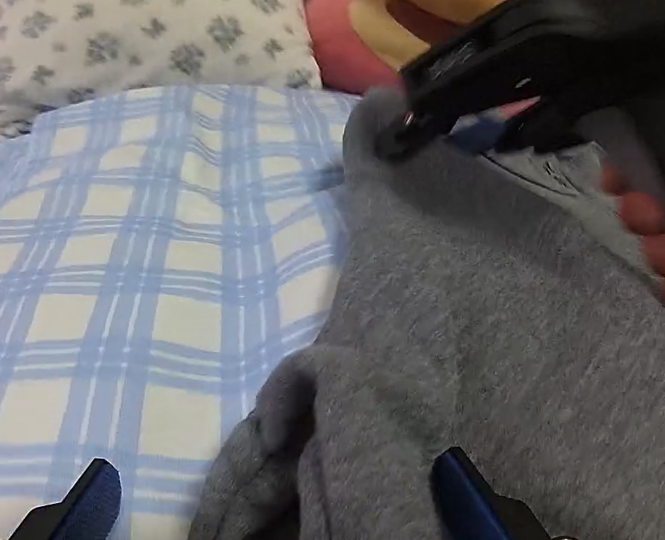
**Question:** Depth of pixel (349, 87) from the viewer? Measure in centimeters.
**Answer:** about 48 cm

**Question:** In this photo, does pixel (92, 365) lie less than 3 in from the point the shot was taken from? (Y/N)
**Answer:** N

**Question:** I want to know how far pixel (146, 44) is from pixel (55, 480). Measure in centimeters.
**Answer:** about 38 cm

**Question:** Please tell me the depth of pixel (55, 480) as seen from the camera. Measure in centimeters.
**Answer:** about 10 cm

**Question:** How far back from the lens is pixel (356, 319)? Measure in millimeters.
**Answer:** about 138 mm

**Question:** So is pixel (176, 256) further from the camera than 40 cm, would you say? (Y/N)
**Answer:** N

